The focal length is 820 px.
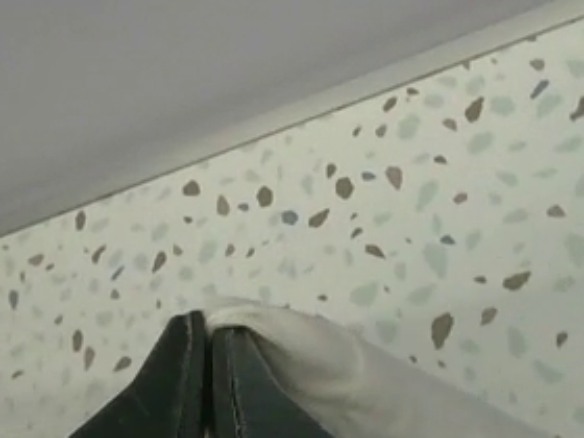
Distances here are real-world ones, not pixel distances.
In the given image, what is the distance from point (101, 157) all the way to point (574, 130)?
1.364 feet

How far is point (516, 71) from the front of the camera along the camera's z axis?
604 mm

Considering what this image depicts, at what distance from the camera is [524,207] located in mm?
565

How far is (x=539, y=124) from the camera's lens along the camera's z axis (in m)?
0.582

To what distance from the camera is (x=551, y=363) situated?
52.1 cm

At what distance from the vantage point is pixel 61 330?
2.387ft

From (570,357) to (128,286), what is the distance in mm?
368

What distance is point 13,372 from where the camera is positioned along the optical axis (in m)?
0.739

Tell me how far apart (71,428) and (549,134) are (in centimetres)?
44.4

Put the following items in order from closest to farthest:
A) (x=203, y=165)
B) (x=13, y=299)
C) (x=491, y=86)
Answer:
(x=491, y=86), (x=203, y=165), (x=13, y=299)

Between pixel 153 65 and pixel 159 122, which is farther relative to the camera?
pixel 159 122

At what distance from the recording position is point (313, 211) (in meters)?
0.643

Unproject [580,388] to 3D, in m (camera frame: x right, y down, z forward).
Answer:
(0.173, 0.103, 0.508)

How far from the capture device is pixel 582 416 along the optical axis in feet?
1.645

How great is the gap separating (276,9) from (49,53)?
17.9 cm

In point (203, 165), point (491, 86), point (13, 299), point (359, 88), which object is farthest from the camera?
point (13, 299)

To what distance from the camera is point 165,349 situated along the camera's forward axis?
0.123 meters

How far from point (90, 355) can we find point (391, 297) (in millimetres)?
278

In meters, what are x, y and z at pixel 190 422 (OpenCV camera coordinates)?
(-0.012, 0.024, 0.094)

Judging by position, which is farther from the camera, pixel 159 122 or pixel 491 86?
pixel 159 122

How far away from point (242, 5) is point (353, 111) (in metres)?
0.125

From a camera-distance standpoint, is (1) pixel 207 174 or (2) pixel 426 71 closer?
(2) pixel 426 71

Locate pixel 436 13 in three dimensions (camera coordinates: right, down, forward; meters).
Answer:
(0.107, -0.153, 0.628)
